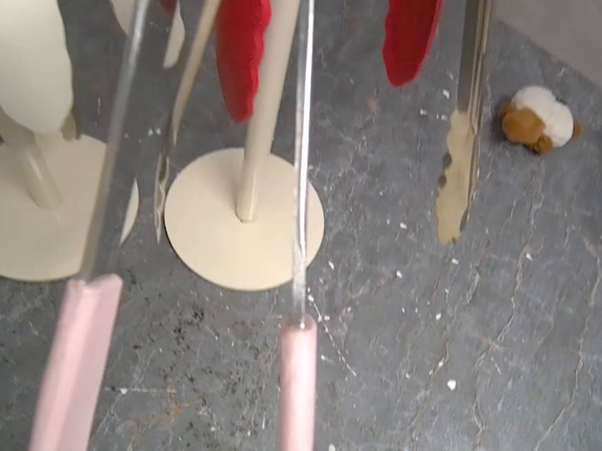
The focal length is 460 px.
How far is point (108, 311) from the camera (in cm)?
8.0
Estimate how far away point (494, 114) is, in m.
0.53
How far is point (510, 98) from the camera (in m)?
0.55
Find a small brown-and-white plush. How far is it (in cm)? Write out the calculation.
Pixel: (537, 119)
Edge pixels: (517, 92), (554, 148)
Size in the image = sqrt((554 - 517)^2 + (148 - 92)^2) = 67 px
True size ≈ 7.0 cm
Distance from the camera = focal length * true size / size in the image = 460 * 7.0 / 67 = 48.1 cm
